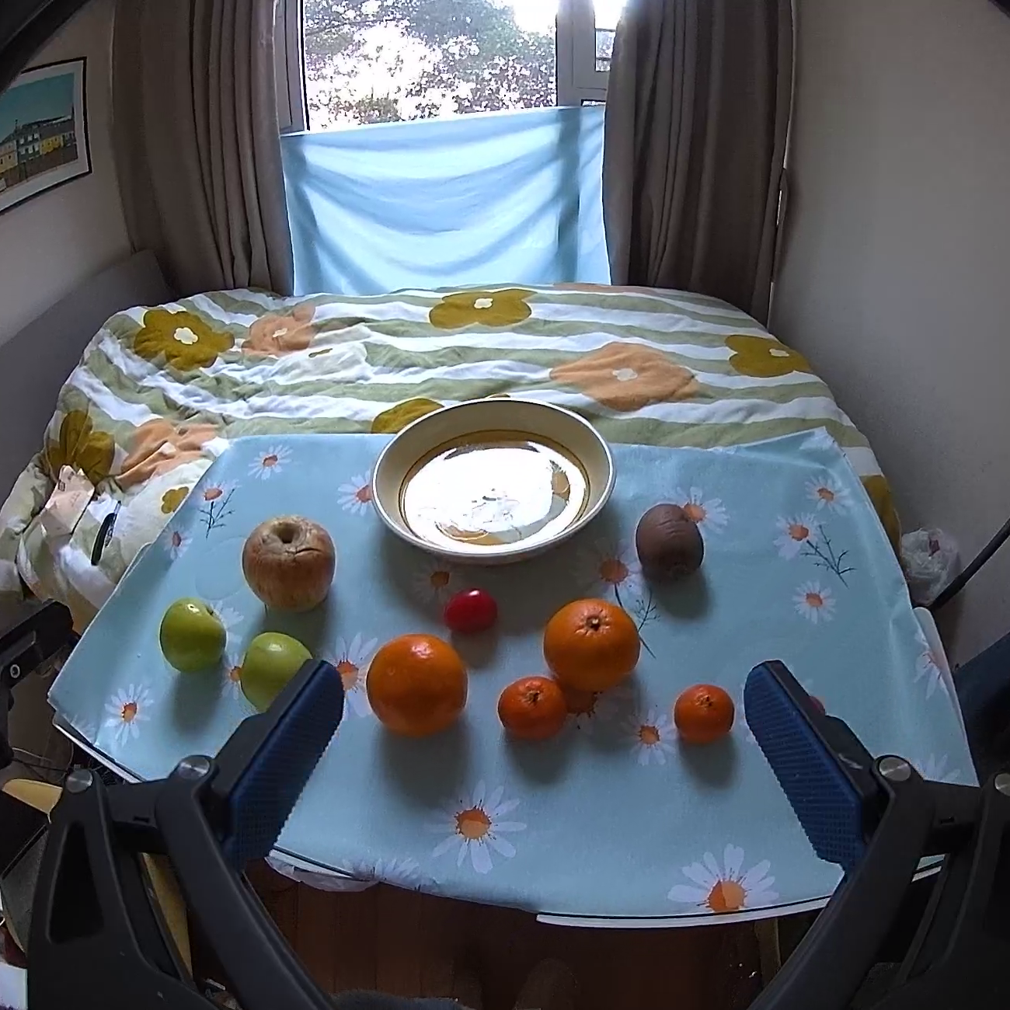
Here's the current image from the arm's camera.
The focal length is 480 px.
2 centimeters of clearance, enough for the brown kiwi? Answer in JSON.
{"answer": false}
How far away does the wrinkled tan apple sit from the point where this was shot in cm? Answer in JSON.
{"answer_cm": 28.7}
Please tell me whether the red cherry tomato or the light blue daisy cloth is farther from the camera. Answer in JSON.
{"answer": "red cherry tomato"}
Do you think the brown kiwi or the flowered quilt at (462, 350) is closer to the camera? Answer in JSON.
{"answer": "brown kiwi"}
